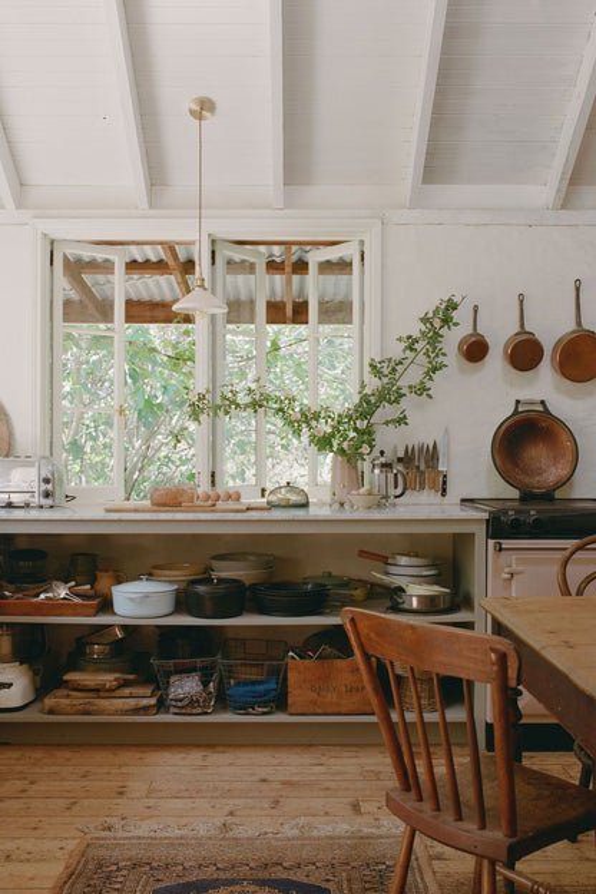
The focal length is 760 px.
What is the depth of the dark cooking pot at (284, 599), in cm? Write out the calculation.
Edge pixels: (251, 600), (328, 597)
True span ≈ 35.1 cm
Span in the image = sqrt((328 - 251)^2 + (600 - 597)^2) = 77 px
Depth = focal length * true span / span in the image = 760 * 35.1 / 77 = 346.4 cm
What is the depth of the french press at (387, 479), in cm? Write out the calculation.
Edge pixels: (383, 450), (386, 501)
True span ≈ 26.0 cm
Span in the image = sqrt((386 - 383)^2 + (501 - 450)^2) = 51 px
Depth = focal length * true span / span in the image = 760 * 26.0 / 51 = 387.5 cm
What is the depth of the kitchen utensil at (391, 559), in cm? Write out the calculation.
Edge pixels: (358, 556), (432, 561)
True span ≈ 35.0 cm
Span in the image = sqrt((432 - 358)^2 + (561 - 556)^2) = 74 px
Depth = focal length * true span / span in the image = 760 * 35.0 / 74 = 359.5 cm
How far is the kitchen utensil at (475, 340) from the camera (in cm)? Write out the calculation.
Edge pixels: (478, 305), (458, 354)
True span ≈ 27.3 cm
Span in the image = sqrt((478 - 458)^2 + (354 - 305)^2) = 53 px
Depth = focal length * true span / span in the image = 760 * 27.3 / 53 = 391.5 cm
